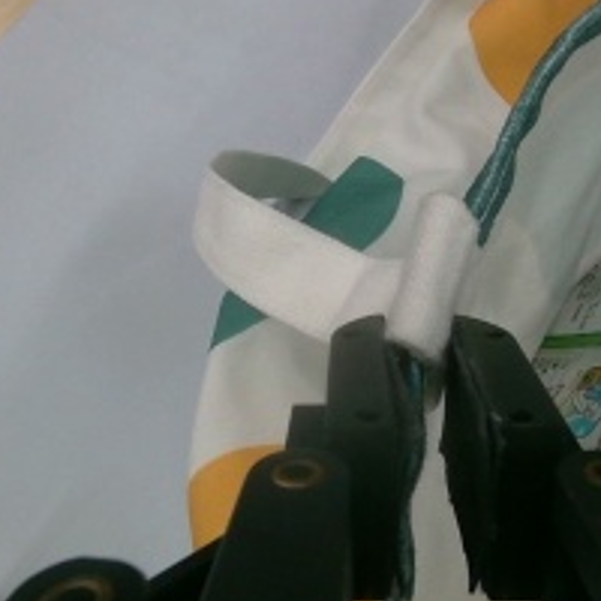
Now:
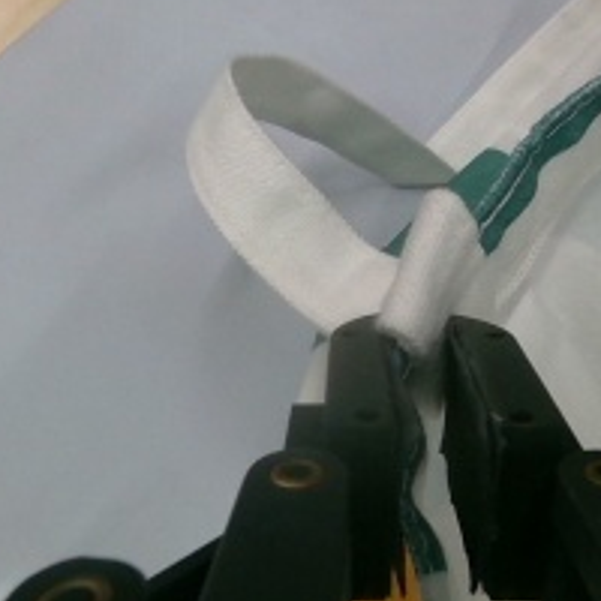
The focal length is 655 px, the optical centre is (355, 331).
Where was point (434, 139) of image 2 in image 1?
[313, 156]
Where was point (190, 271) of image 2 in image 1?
[112, 290]
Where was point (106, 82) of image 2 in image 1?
[21, 133]
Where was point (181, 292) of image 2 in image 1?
[106, 309]
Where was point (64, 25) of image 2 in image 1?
out of view
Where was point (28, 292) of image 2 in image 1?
out of view
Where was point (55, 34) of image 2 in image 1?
out of view
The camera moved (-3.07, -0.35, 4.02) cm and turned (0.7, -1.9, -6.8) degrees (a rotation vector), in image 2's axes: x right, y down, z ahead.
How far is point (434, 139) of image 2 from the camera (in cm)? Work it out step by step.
In image 1: (313, 156)
Lens distortion: small
Corrected for the turn = (313, 156) rotated by (-0.7, 1.9, 6.8) degrees = (355, 162)
Shift in x = 355 - 434 = -79 px
Pixels from centre = 355 - 355 = 0 px
Depth = (focal length * move right - pixels from centre * move ahead) / shift = (655 * (-3.07) - 0 * 4.02) / (-79) = (-2010.85 - 0) / (-79) = -2010.85 / (-79) = 25.5 cm
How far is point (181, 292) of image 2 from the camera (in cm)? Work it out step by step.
In image 1: (106, 309)
Lens distortion: small
Corrected for the turn = (106, 309) rotated by (-0.7, 1.9, 6.8) degrees = (134, 290)
Shift in x = 134 - 181 = -47 px
Pixels from centre = 134 - 355 = -221 px
Depth = (focal length * move right - pixels from centre * move ahead) / shift = (655 * (-3.07) - (-221) * 4.02) / (-47) = (-2010.85 - (-888.42)) / (-47) = -1122.43 / (-47) = 23.9 cm
